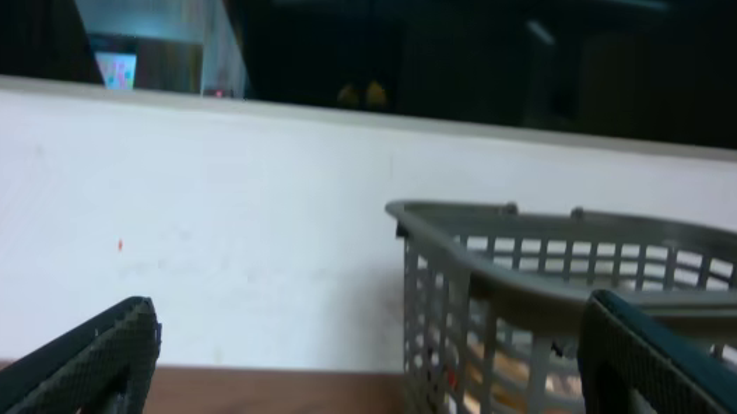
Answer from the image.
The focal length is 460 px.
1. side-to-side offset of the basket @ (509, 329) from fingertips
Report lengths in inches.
right by 4.3
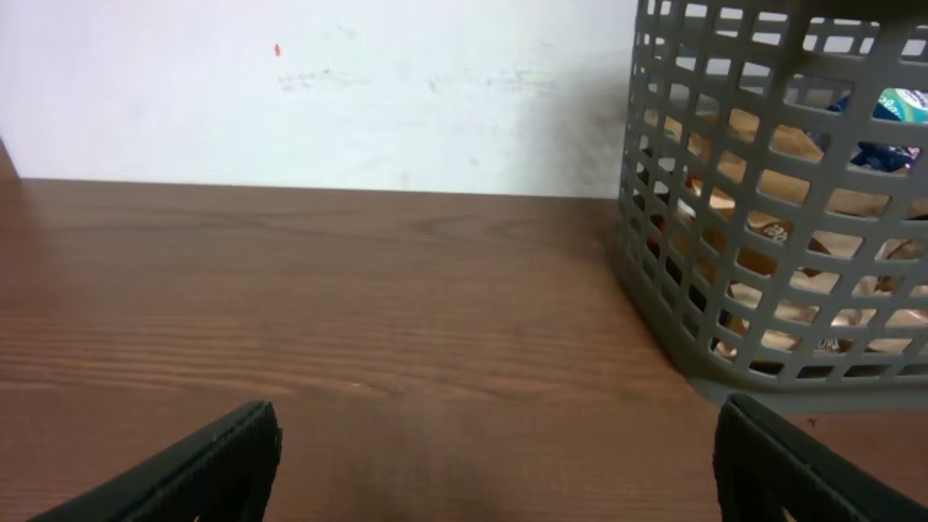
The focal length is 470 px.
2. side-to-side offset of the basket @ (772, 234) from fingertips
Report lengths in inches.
right by 6.6
